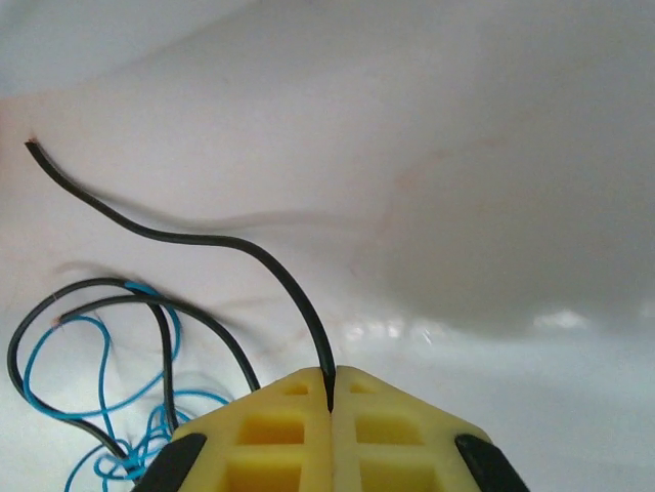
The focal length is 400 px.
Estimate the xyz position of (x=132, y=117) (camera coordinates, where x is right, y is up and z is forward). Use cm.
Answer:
(-5.8, 3.9, 12.0)

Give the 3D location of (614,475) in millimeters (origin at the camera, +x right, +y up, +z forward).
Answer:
(70, -55, 96)

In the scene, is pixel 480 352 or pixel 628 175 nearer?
pixel 628 175

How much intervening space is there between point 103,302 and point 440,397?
0.437 ft

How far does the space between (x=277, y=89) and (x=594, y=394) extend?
4.00 inches

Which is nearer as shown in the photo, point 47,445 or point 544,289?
point 544,289

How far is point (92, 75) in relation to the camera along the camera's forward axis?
0.12 m

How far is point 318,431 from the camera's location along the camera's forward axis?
65 millimetres

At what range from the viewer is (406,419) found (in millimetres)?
71

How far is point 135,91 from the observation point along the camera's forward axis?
116mm

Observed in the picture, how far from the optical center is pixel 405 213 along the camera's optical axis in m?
0.09

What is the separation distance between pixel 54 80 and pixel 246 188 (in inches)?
3.05

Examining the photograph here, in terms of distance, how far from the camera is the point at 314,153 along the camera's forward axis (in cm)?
9.8

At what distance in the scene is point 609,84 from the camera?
0.07 metres

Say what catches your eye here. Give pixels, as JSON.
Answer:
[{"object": "black cable", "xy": [239, 246]}]

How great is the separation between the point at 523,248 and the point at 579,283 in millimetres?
13

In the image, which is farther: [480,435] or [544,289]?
[544,289]

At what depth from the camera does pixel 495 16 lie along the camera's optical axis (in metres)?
0.07
